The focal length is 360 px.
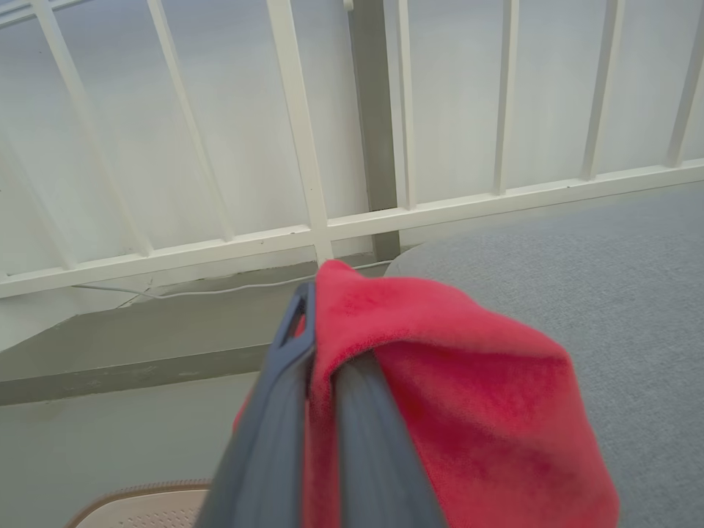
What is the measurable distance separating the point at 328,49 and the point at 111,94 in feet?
1.72

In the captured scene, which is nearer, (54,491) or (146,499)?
(146,499)

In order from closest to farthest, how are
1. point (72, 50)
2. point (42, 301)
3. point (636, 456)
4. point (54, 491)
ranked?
1. point (636, 456)
2. point (54, 491)
3. point (72, 50)
4. point (42, 301)

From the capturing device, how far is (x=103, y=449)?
0.62 metres

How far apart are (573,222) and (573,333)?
0.635 ft

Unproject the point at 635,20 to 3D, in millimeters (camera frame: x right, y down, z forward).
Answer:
(546, -471, 723)

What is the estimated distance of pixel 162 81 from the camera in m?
0.79

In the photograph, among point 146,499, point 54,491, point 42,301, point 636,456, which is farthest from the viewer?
point 42,301

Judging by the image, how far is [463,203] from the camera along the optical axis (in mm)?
772

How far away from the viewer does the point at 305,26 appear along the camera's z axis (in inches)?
30.84

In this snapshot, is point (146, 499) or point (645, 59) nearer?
point (146, 499)

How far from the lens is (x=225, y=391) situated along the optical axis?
71.8 centimetres

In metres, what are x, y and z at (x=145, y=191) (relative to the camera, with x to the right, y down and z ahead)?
(-0.555, -0.195, 0.905)

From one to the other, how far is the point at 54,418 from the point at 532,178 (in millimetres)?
1251

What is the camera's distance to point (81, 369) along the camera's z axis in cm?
71.4

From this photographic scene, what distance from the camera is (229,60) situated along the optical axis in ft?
2.60

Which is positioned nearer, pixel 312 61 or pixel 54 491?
pixel 54 491

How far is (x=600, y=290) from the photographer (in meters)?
0.33

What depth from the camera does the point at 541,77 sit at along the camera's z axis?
0.83m

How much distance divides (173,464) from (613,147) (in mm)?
1103

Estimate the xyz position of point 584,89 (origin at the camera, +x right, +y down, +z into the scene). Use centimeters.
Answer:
(51.1, -38.6, 83.6)

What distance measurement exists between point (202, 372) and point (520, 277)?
0.65 meters

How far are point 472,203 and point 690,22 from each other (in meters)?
0.55
